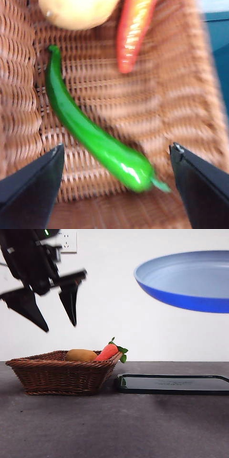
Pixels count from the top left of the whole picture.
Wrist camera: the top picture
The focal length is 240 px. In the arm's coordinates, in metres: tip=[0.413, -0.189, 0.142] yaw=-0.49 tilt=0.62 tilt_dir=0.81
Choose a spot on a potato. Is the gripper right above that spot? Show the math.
Potato: at (81, 1)
Spot straight below the gripper: (100, 155)
Gap right in the image ≈ -0.022 m
Gap up in the image ≈ 0.141 m
Image right, in the arm's axes = (cos(yaw), sin(yaw)) = (cos(-0.49), sin(-0.49)) = (0.882, -0.471)
Image up, in the arm's axes = (-sin(yaw), cos(yaw)) = (0.471, 0.882)
Move = gap right × image right + gap up × image up = -0.022 × (0.882, -0.471) + 0.141 × (0.471, 0.882) = (0.047, 0.135) m
Goal = tip + move = (0.413, -0.189) + (0.047, 0.135) = (0.460, -0.054) m
Distance to move = √(0.047² + 0.135²) = 0.143 m
Lined up (within 0.02 m)? 0.143 ≥ 0.02, so no
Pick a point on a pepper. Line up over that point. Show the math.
Pepper: at (90, 132)
Spot straight below the gripper: (100, 155)
Gap right in the image ≈ -0.009 m
Gap up in the image ≈ 0.021 m
Image right, in the arm's axes = (cos(yaw), sin(yaw)) = (cos(-0.49), sin(-0.49)) = (0.882, -0.471)
Image up, in the arm's axes = (-sin(yaw), cos(yaw)) = (0.471, 0.882)
Move = gap right × image right + gap up × image up = -0.009 × (0.882, -0.471) + 0.021 × (0.471, 0.882) = (0.002, 0.023) m
Goal = tip + move = (0.413, -0.189) + (0.002, 0.023) = (0.415, -0.166) m
Distance to move = √(0.002² + 0.023²) = 0.023 m
Lined up to begin with (within 0.02 m)? 0.023 ≥ 0.02, so no
